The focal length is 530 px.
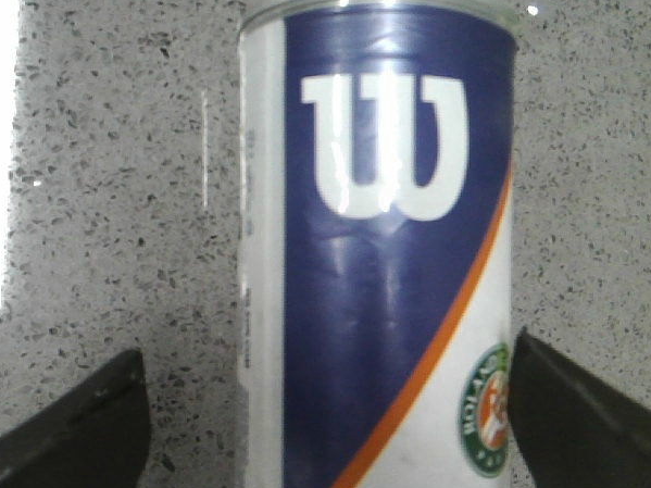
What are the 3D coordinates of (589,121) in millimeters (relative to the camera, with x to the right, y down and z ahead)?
(109, -51, 224)

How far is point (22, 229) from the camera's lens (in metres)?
0.151

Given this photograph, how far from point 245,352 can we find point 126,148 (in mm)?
78

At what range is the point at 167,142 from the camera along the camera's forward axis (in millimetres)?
164

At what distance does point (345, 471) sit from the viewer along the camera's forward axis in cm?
10.8

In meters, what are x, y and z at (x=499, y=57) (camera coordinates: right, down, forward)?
(0.037, -0.040, 0.115)

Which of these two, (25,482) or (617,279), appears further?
(617,279)

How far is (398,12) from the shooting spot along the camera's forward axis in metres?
0.103

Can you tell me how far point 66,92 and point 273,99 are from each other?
0.259 feet

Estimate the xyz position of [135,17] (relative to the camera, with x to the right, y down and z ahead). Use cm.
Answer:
(-5.7, -6.8, 16.0)

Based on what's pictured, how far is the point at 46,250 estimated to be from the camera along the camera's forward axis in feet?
0.502

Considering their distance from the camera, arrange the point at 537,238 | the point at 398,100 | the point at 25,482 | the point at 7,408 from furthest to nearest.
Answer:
the point at 537,238 → the point at 7,408 → the point at 398,100 → the point at 25,482

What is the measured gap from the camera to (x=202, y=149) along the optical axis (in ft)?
0.550

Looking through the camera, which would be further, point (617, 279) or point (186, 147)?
point (617, 279)

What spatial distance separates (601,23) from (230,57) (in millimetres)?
159

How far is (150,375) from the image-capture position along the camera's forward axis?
164mm

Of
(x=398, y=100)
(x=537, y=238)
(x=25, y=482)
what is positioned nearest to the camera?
(x=25, y=482)

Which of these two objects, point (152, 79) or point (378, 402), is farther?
point (152, 79)

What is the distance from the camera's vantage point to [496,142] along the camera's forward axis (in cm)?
11.5

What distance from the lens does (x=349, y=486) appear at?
0.355 ft

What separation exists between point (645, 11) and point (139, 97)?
0.216 m

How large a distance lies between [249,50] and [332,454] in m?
0.086

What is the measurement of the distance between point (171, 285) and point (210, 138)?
0.048 m
